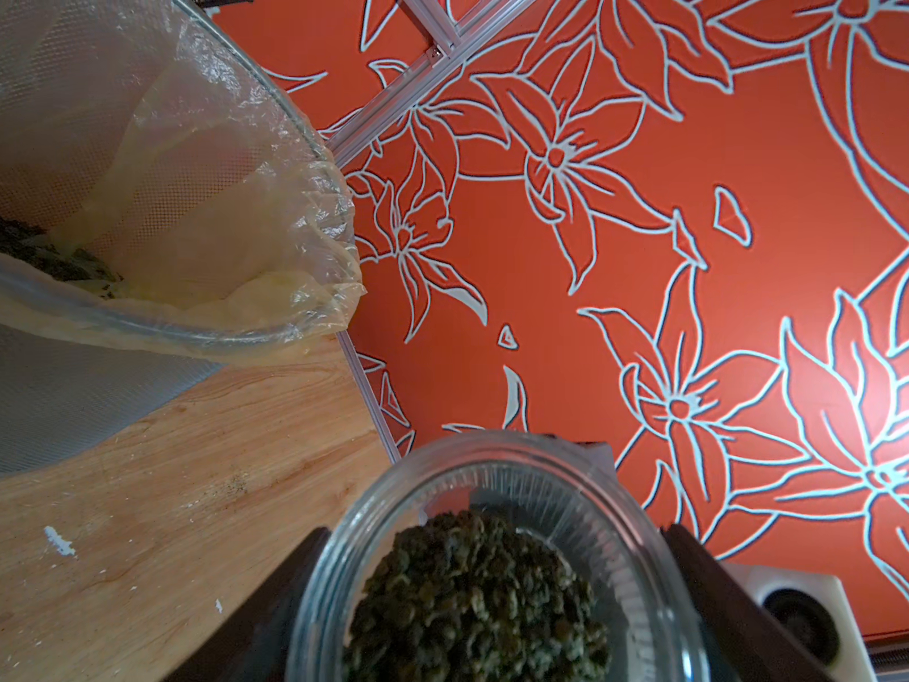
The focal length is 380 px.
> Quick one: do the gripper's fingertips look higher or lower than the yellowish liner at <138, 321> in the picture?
In the picture, the gripper's fingertips appear lower than the yellowish liner at <138, 321>.
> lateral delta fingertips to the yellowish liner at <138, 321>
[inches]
For the fingers to line up with the yellowish liner at <138, 321>, the hand should shift 6 in to the left.
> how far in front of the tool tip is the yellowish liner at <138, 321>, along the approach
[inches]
The yellowish liner at <138, 321> lies ahead of the gripper tips, along the gripper axis, by 3 in.
